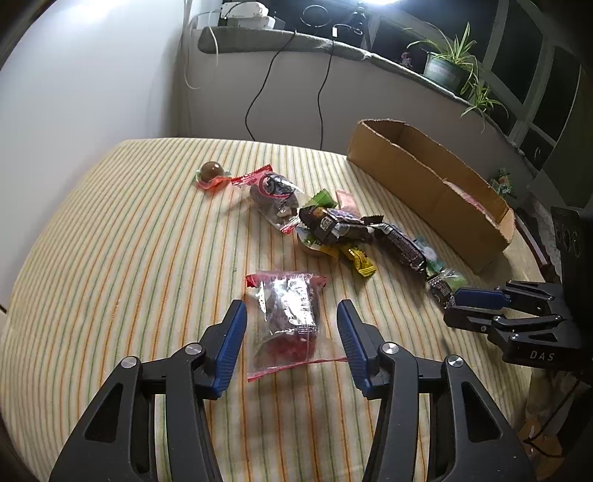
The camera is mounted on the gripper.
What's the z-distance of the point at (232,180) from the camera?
approximately 19.1 cm
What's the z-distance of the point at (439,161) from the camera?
approximately 32.9 cm
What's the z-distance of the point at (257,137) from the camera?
approximately 56.8 cm
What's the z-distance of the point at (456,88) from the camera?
approximately 45.5 cm
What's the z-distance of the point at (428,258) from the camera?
approximately 20.5 cm
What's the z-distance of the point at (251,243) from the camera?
approximately 17.8 cm
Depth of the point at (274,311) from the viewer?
approximately 11.5 cm
